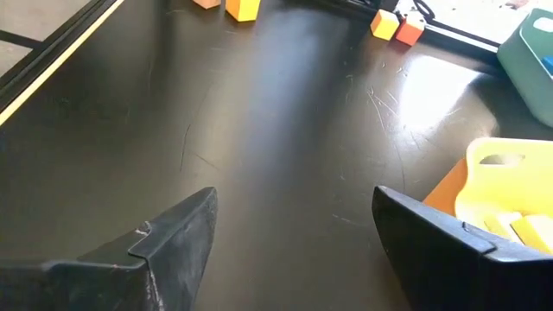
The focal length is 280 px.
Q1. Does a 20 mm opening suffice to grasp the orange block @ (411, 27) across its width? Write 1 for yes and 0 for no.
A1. 0

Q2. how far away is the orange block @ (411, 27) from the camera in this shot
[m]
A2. approximately 0.448 m

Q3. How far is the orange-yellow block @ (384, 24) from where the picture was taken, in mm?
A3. approximately 438 mm

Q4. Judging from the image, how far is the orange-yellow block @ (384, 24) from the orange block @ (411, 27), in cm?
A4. approximately 4.8 cm

